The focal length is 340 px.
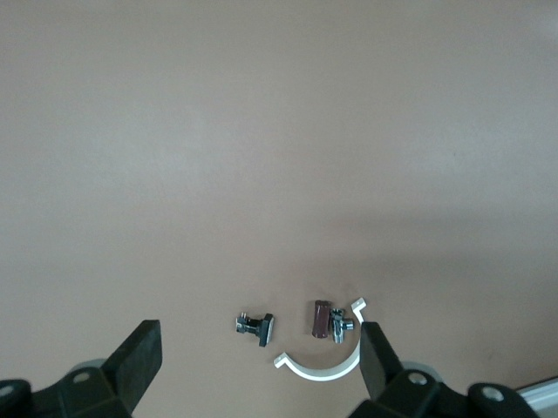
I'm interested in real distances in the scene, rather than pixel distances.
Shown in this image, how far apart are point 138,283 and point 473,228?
2.027 feet

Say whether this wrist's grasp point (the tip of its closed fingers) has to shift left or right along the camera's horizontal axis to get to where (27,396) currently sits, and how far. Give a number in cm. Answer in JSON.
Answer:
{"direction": "left", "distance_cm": 6.4}

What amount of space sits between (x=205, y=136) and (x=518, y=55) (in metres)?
0.560

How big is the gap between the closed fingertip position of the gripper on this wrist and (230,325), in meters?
0.489

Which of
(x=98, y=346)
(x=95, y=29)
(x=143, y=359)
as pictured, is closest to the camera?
(x=143, y=359)

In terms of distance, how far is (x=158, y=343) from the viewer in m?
0.147

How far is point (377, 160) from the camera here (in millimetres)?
595

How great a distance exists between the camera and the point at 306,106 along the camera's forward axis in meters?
0.586

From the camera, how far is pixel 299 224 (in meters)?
0.606

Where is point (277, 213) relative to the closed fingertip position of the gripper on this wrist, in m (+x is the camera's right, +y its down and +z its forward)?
(0.003, -0.060, 0.439)

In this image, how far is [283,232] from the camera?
60.7 cm

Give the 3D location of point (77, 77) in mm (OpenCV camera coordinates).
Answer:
(-354, -234, 579)

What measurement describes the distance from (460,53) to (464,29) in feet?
0.133

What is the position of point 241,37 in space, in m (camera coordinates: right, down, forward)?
(-0.070, -0.301, 0.574)

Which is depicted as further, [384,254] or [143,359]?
[384,254]

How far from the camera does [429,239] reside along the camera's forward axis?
0.609 meters

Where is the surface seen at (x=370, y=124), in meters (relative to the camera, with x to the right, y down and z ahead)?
(0.156, -0.154, 0.589)

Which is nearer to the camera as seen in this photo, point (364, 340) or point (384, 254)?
point (364, 340)

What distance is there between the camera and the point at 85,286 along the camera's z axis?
61.5 centimetres

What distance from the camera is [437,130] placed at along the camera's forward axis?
590 millimetres

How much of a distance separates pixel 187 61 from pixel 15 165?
1.172 ft

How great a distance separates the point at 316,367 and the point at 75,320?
1.496ft

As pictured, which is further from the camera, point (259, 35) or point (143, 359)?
point (259, 35)

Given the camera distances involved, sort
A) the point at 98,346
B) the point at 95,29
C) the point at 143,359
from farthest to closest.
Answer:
the point at 98,346, the point at 95,29, the point at 143,359

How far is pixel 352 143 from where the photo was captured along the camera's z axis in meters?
0.592

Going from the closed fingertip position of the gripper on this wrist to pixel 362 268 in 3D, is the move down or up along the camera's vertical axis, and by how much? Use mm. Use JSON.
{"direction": "down", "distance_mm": 39}

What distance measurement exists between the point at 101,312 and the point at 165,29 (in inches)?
20.39
